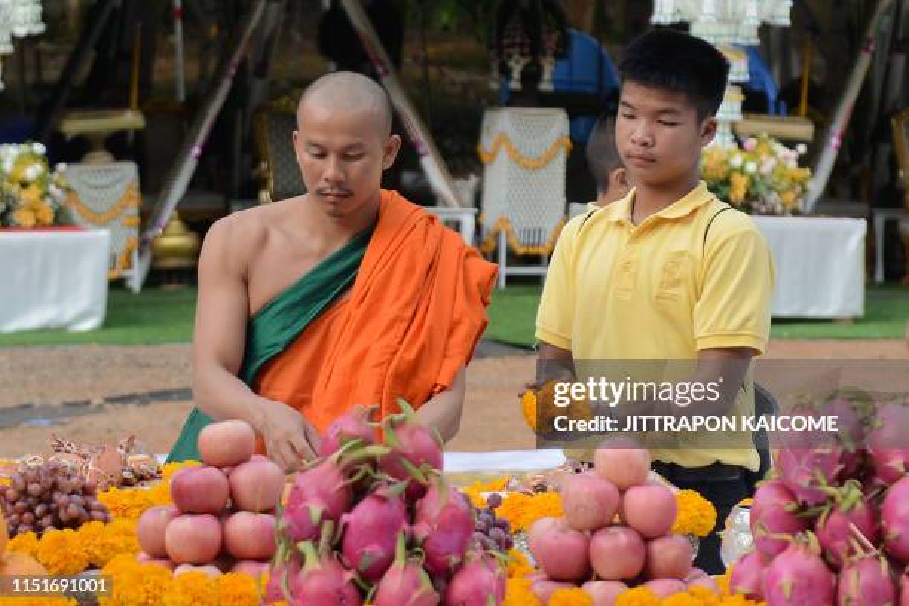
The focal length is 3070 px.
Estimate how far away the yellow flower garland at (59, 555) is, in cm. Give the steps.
Edge pixels: (36, 555), (89, 555)
True span ≈ 8.4 cm
Apparent span = 89 − 36 = 53 px
Depth = focal length × true span / apparent span = 3070 × 8.4 / 53 = 486.6 cm
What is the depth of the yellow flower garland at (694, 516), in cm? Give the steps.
Edge pixels: (695, 491), (695, 537)
True span ≈ 7.4 cm
Apparent span = 537 − 491 = 46 px
Depth = focal length × true span / apparent span = 3070 × 7.4 / 46 = 493.9 cm
